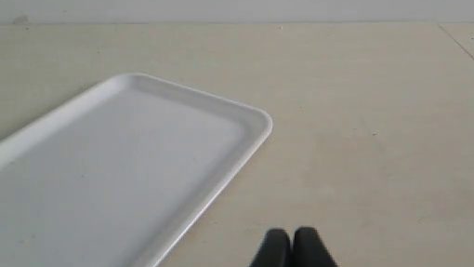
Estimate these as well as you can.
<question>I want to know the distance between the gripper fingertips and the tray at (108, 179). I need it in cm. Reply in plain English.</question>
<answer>About 29.5 cm from the tray at (108, 179).</answer>
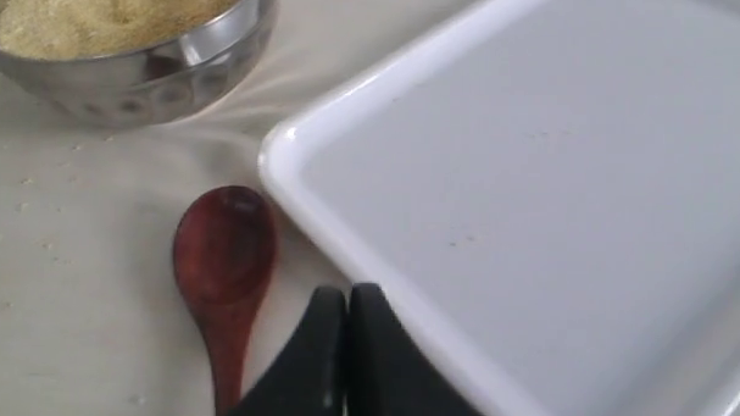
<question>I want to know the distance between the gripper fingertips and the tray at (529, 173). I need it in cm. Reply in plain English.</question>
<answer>About 15.9 cm from the tray at (529, 173).</answer>
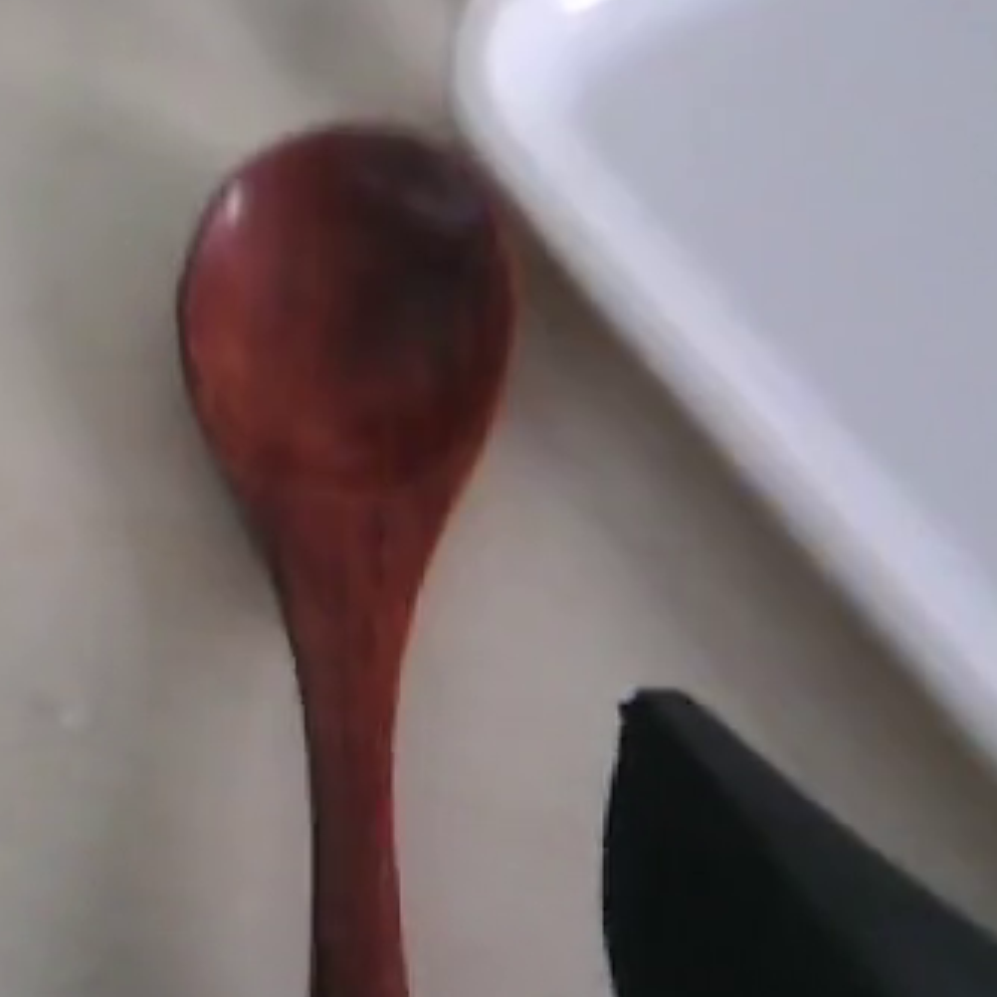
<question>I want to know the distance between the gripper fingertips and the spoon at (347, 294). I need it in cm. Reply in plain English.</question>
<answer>About 7.3 cm from the spoon at (347, 294).</answer>
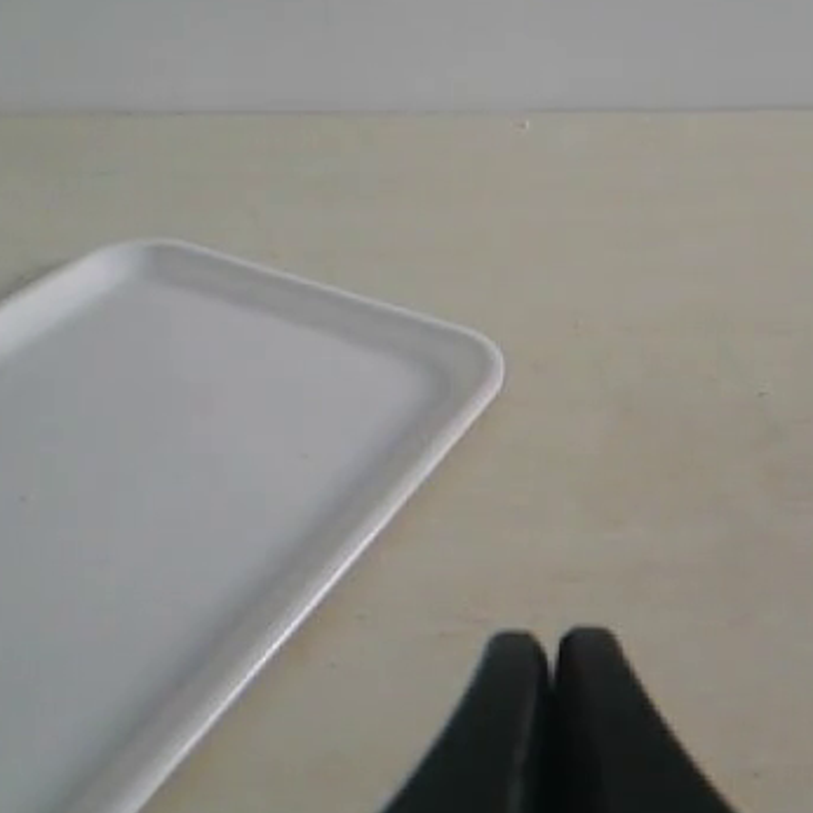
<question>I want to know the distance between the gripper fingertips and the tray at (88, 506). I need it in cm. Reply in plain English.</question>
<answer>About 29.5 cm from the tray at (88, 506).</answer>
